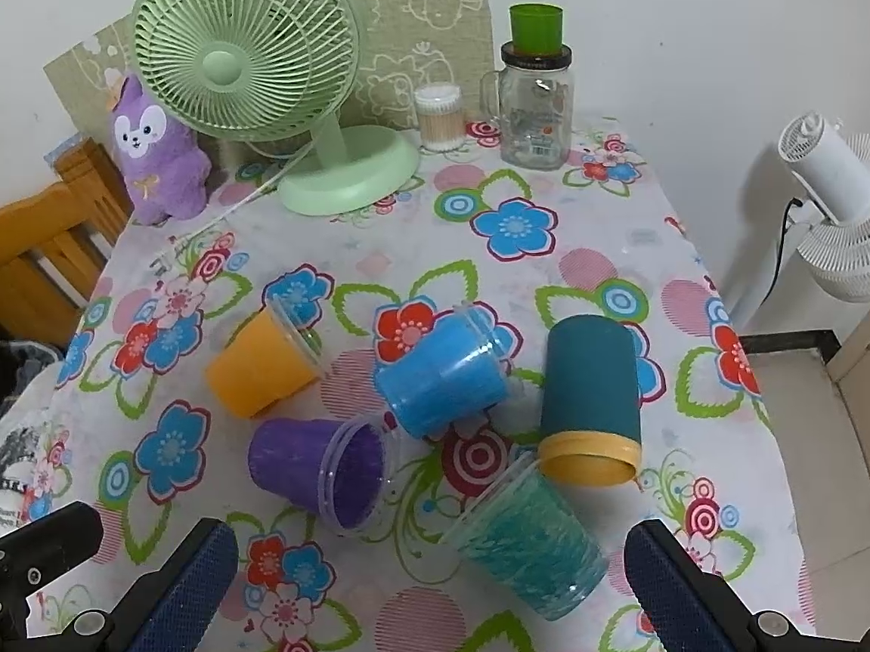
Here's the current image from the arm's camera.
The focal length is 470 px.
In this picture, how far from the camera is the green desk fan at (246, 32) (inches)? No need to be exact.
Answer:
Looks like 10 in.
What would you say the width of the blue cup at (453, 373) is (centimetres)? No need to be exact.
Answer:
I'd estimate 8 cm.
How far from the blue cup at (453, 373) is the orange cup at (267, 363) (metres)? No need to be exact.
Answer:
About 0.13 m, straight-line.
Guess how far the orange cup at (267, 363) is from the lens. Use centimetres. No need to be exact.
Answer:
It's 32 cm away.
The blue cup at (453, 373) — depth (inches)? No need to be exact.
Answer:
Close to 11 in.
